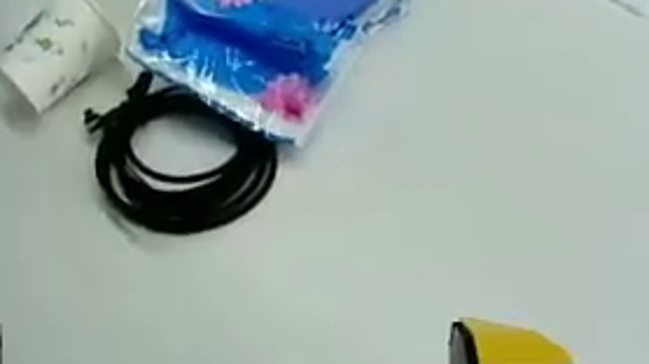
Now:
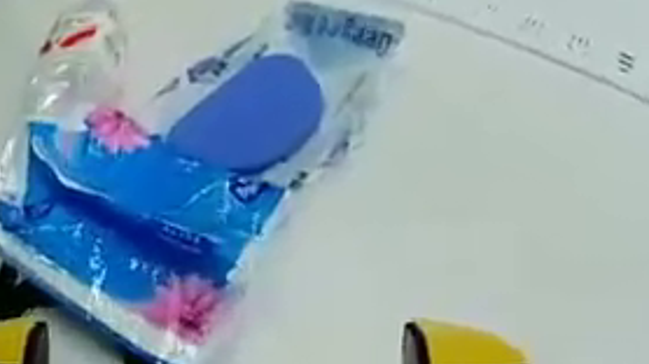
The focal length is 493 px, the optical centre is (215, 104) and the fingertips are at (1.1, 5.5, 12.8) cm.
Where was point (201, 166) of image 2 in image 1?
[294, 14]
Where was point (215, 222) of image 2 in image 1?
[313, 38]
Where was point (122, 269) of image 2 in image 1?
[240, 71]
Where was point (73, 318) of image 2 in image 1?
[201, 107]
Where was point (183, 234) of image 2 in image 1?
[294, 39]
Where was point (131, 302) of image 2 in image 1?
[248, 93]
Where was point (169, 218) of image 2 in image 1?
[282, 31]
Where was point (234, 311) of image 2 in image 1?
[323, 102]
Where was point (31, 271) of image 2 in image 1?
[167, 76]
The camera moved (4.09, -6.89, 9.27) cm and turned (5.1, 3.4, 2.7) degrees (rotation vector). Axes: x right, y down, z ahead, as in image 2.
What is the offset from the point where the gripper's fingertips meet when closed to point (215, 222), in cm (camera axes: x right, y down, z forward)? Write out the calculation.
In image 1: (313, 38)
Lens distortion: small
Without the rotation = (313, 38) rotated by (-5.1, -3.4, -2.7) degrees = (280, 79)
Shift in y = 79 - 222 = -143 px
Pixels from centre = 79 - 104 = -25 px
Depth = (focal length · move down - pixels from centre · move ahead) / shift = (493 · (-6.89) - (-25) · 9.27) / (-143) = (-3396.77 - (-231.75)) / (-143) = -3165.02 / (-143) = 22.1 cm
Right of the camera = (x - centre x) · depth / focal length = (215 - 215) · 22.1 / 493 = 0.0 cm
Down from the camera = (y - centre y) · depth / focal length = (222 - 104) · 22.1 / 493 = 5.3 cm
Offset = (right, down, depth) - fingertips = (0.0, 5.3, 22.1) - (1.1, 5.5, 12.8) = (-1.1, -0.2, 9.3) cm
If I closed now, would that point be between the fingertips? no
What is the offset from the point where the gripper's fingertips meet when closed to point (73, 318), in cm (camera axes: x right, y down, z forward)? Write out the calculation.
In image 1: (201, 107)
Lens distortion: too large to triangulate
Depth by eye ≈ 22.8 cm
Right of the camera ≈ -7.3 cm
Down from the camera ≈ 11.0 cm
Offset = (right, down, depth) - fingertips = (-7.3, 11.0, 22.8) - (1.1, 5.5, 12.8) = (-8.4, 5.5, 10.0) cm
If I closed now, would that point be between the fingertips? no
